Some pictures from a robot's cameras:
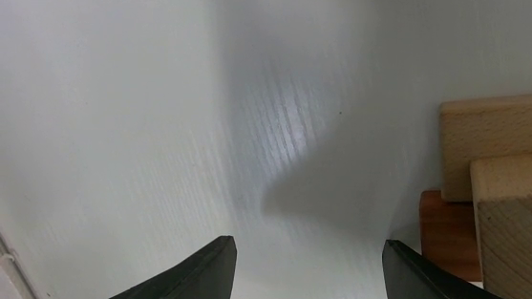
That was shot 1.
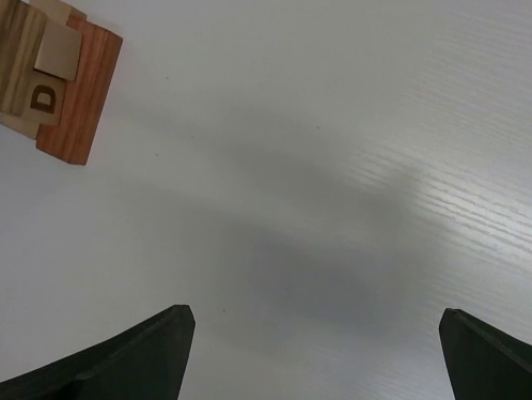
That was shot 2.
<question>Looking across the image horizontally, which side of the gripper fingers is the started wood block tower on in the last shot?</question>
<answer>Left.</answer>
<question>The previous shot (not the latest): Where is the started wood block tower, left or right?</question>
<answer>Right.</answer>
